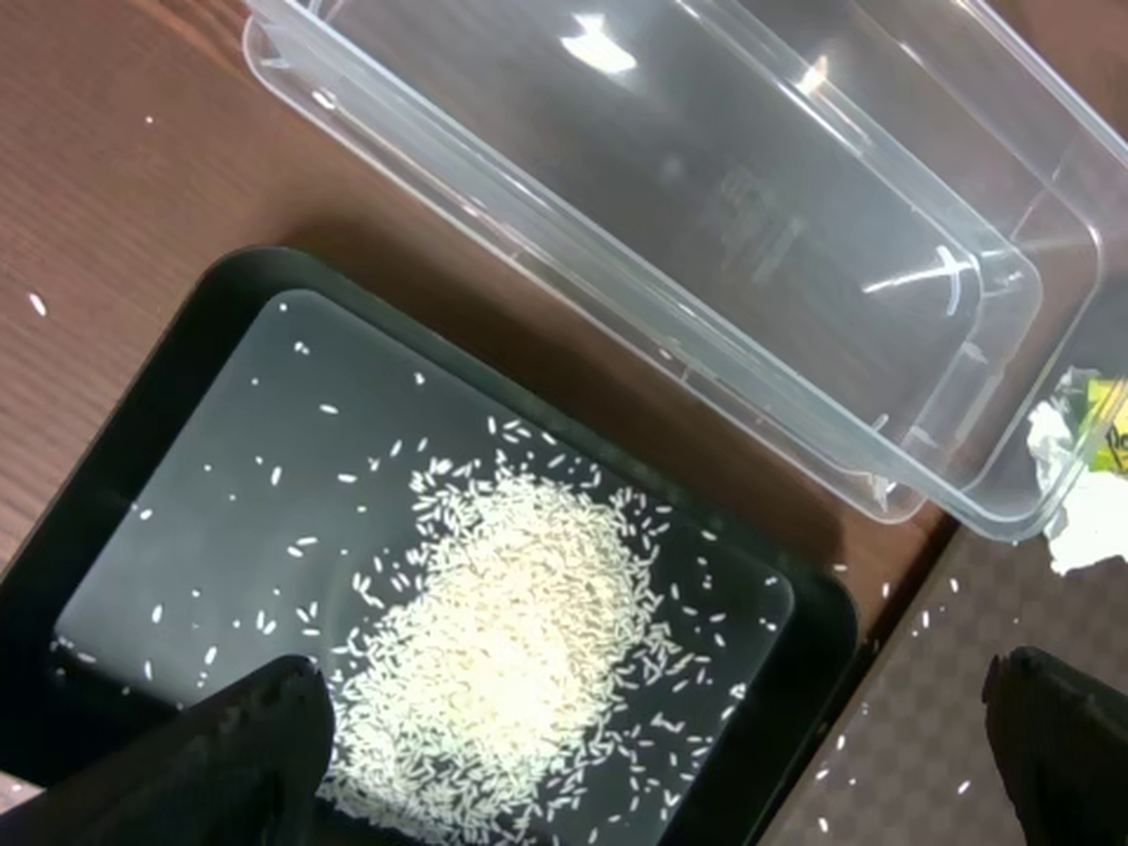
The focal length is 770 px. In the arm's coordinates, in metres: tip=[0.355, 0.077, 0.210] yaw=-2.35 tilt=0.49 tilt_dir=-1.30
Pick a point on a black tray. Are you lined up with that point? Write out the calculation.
Black tray: pixel (168, 529)
Going straight down, the gripper lands at: (507, 490)
Error right in the image ≈ -0.122 m
Error up in the image ≈ -0.013 m
Image right, in the arm's axes = (cos(yaw), sin(yaw)) = (cos(-2.35), sin(-2.35)) = (-0.703, -0.711)
Image up, in the arm's axes = (-sin(yaw), cos(yaw)) = (0.711, -0.703)
Move = error right * image right + error up * image up = -0.122 * (-0.703, -0.711) + (-0.013) * (0.711, -0.703) = (0.077, 0.096) m
Target = tip + move = (0.355, 0.077) + (0.077, 0.096) = (0.432, 0.173) m
Distance to move = sqrt(0.077^2 + 0.096^2) = 0.123 m
Lined up (within 0.02 m)? 0.123 >= 0.02, so no
